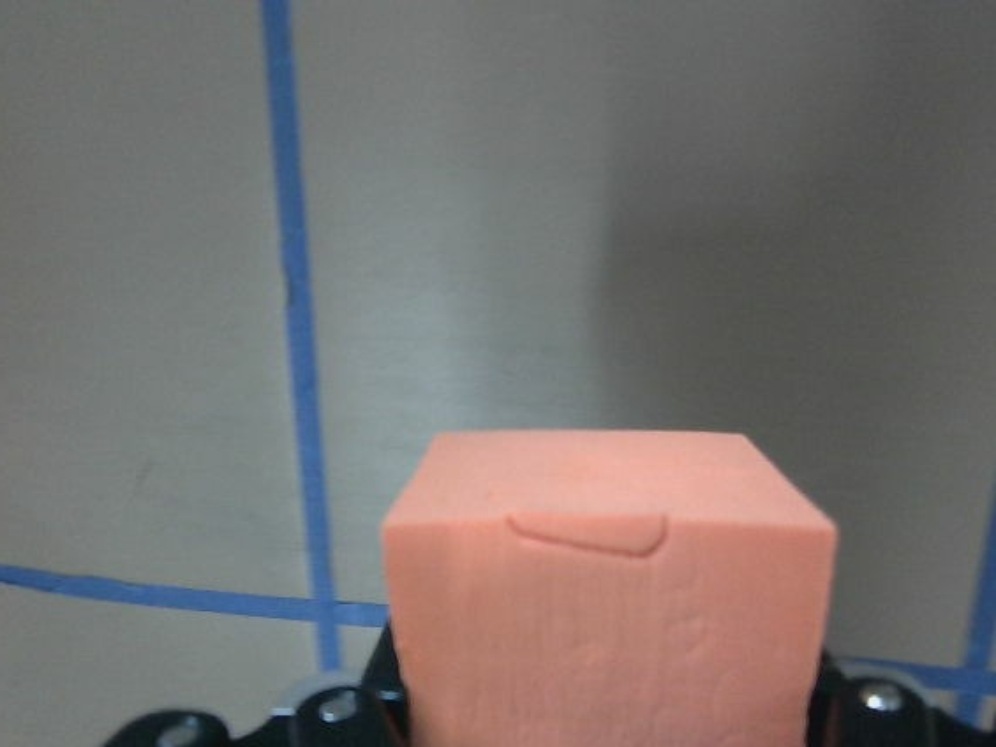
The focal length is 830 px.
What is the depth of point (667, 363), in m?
0.275
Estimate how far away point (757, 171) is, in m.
0.253
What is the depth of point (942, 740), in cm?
10.0
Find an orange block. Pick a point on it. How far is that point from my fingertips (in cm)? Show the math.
Where the fingertips would meet: pixel (590, 620), depth ≈ 15.9 cm
Orange block: pixel (612, 594), depth ≈ 11.6 cm
Forward = object depth - fingertip depth = 11.6 - 15.9 = -4.3 cm
Right of the fingertips ≈ 0.0 cm
Down from the fingertips ≈ -1.4 cm
Straight-line distance = sqrt(forward^2 + right^2 + down^2) = sqrt((-4.3)^2 + 0.0^2 + (-1.4)^2) = 4.5 cm
